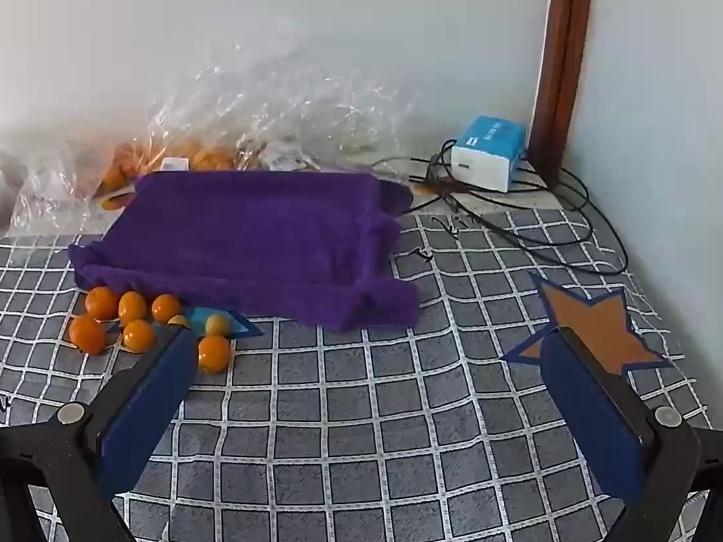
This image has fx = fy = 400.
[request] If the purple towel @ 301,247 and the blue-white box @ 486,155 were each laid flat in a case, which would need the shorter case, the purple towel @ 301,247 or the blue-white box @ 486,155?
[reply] The blue-white box
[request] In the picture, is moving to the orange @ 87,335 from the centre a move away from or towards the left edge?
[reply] Towards
